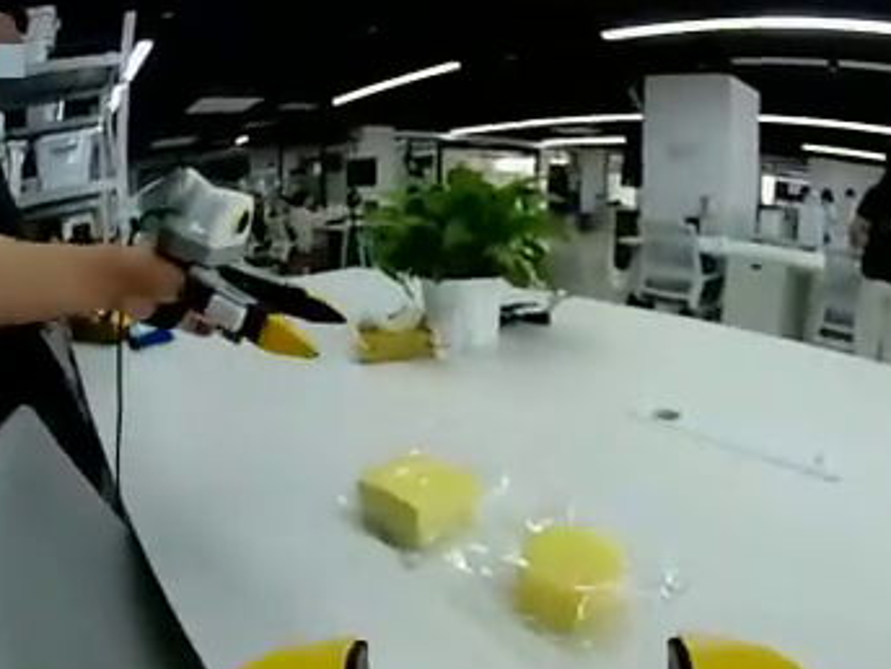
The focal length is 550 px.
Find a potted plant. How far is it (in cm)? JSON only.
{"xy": [464, 232], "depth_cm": 87.4}
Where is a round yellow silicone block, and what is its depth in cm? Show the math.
Pixel: (573, 579)
Opposite edges: (519, 580), (625, 580)
Apparent span = 625 - 519 = 106 px
Actual span ≈ 7.3 cm
Distance from the camera = focal length * actual span / apparent span = 550 * 7.3 / 106 = 37.9 cm
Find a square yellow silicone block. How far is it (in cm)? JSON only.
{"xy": [418, 501], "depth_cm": 43.9}
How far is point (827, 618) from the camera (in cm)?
34.2
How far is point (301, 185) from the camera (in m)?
5.40
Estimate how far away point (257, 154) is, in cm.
520.4
